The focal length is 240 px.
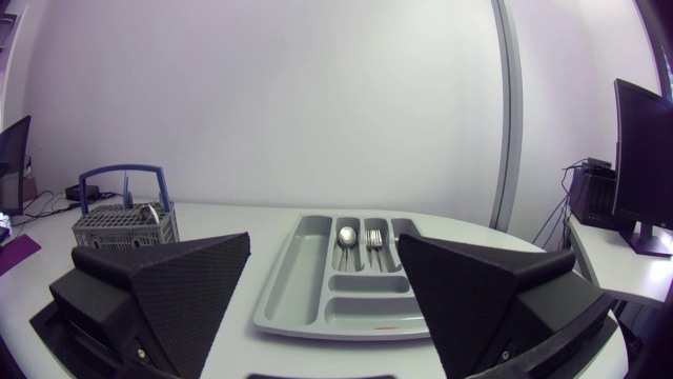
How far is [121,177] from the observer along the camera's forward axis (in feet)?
2.63

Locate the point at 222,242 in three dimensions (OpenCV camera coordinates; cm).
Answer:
(-3.6, 2.3, 7.6)

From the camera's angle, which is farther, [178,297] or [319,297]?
[319,297]

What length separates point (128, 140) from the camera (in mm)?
770

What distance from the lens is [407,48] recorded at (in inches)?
28.26

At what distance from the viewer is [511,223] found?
2.726 ft

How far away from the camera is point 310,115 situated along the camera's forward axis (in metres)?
0.77

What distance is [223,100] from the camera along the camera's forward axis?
0.75m

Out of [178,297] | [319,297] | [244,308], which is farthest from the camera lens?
[319,297]

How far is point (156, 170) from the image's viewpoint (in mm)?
349

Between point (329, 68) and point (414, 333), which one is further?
point (329, 68)

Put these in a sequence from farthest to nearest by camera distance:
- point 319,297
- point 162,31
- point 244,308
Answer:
point 162,31, point 319,297, point 244,308

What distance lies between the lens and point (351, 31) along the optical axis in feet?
2.32

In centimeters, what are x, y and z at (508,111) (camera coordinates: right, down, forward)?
(54.0, -19.8, 54.1)

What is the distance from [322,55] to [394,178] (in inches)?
19.23

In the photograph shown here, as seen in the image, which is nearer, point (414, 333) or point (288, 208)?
point (414, 333)

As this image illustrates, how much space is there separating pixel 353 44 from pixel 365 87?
0.16 metres

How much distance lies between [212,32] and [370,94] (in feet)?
2.06

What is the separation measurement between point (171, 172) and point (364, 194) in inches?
29.20

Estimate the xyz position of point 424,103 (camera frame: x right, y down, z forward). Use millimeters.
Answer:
(339, -257, 758)

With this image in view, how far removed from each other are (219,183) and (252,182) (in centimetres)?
13.3

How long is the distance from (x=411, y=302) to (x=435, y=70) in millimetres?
761

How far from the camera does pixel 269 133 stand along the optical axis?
2.548 feet
